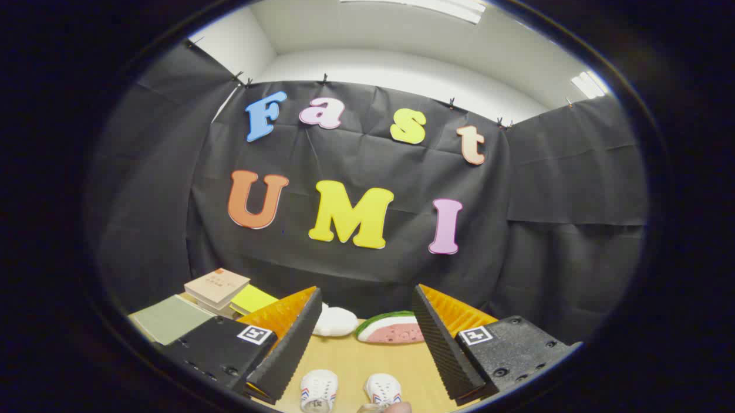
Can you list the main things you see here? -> There are colorful letters on black cloth, some books, a watermelon-slice item, a white rounded object, a pair of small white shoes and two gripper fingers.
camera to the surface at (420, 98) distance pls
No need to be exact. -> about 94 centimetres
What's the z-distance of the surface at (308, 163) from the camera? No need to be exact. -> about 86 centimetres
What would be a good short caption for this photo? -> Gripper facing colorful letters on black cloth
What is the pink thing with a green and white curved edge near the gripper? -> It looks like a toy or cushion shaped like a slice of watermelon.
Distance between the surface at (304, 122) and the surface at (308, 163) please
No need to be exact. -> about 29 centimetres
The watermelon-slice toy @ (391, 328) or the surface at (304, 122): which one is farther away from the camera? -> the surface at (304, 122)
